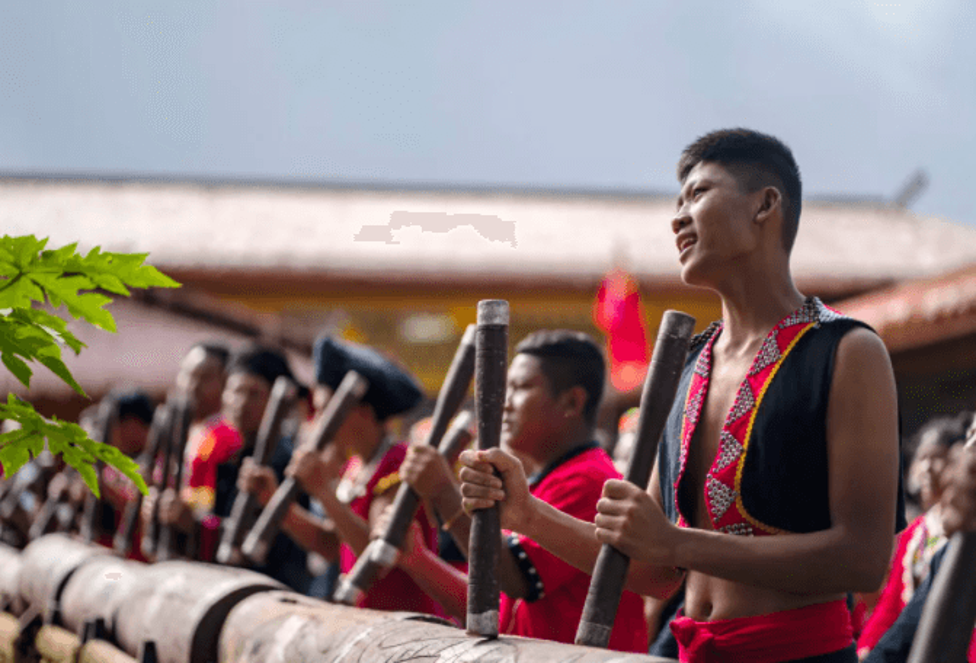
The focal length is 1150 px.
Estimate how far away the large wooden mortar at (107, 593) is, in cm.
447.3
